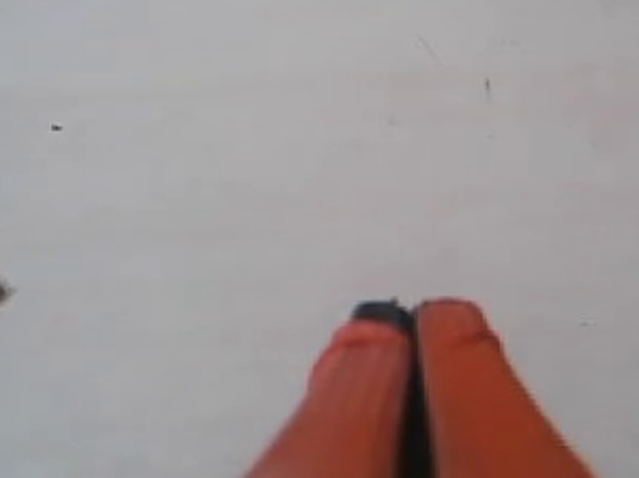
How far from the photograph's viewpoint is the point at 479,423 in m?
0.09

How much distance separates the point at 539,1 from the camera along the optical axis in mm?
648

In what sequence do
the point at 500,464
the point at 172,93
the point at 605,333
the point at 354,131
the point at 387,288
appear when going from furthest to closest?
the point at 172,93, the point at 354,131, the point at 387,288, the point at 605,333, the point at 500,464

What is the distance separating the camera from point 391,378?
0.10 meters

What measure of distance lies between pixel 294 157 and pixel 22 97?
8.37 inches

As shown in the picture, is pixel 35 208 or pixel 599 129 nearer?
pixel 599 129

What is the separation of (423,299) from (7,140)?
0.31 meters

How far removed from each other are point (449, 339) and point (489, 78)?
0.51 metres

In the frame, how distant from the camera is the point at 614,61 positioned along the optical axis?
0.59 m

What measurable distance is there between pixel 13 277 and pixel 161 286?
0.279ft

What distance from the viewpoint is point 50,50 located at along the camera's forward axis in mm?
735

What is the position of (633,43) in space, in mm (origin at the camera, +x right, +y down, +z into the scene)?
(182, -112, 594)

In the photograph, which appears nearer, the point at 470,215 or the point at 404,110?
the point at 470,215

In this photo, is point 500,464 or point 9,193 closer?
point 500,464

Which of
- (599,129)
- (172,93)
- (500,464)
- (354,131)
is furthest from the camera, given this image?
(172,93)

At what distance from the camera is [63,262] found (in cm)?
57.4

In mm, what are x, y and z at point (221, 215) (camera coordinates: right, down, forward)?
(-51, -13, 570)

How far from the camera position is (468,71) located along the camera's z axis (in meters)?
0.61

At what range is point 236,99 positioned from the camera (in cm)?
64.4

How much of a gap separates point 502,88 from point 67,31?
1.073ft

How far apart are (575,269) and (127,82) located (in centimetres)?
33.2

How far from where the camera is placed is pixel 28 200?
2.031 feet

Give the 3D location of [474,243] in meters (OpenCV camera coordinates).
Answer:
(0.075, 0.002, 0.513)
